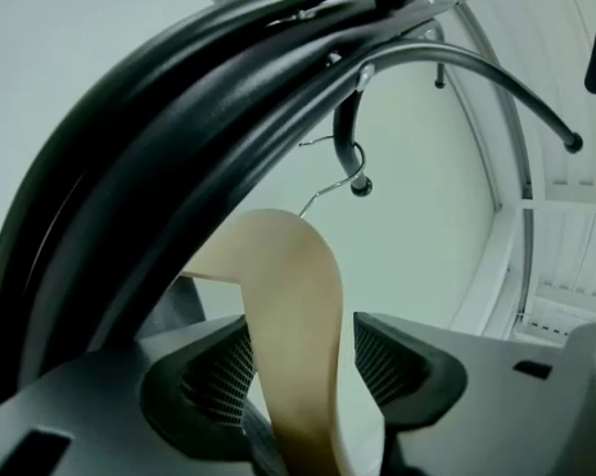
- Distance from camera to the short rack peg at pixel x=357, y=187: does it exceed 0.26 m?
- No
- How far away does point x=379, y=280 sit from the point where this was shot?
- Roughly 0.631 m
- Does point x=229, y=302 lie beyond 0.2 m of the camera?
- Yes
